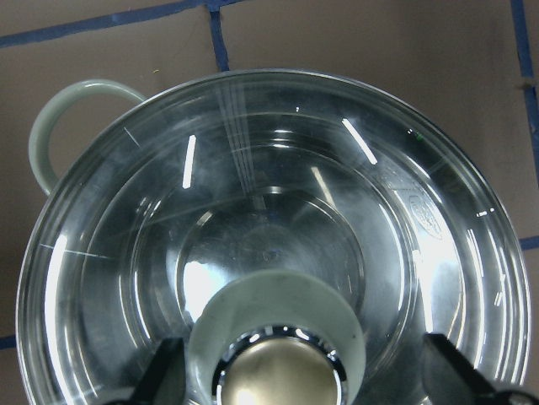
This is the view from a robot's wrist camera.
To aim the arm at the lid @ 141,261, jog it 9.3 centimeters left and 1.5 centimeters up.
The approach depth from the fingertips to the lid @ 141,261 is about 8.4 centimeters.
